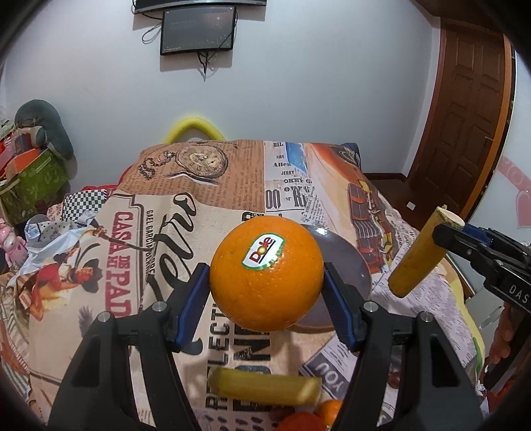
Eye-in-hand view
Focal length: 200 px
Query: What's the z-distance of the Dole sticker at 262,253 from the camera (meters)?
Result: 0.090
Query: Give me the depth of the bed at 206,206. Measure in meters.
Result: 0.376
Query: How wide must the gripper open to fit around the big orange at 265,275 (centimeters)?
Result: 5.7
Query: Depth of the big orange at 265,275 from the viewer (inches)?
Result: 3.4
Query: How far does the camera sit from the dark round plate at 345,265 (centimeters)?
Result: 29.7
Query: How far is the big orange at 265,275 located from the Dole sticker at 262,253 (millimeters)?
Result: 10
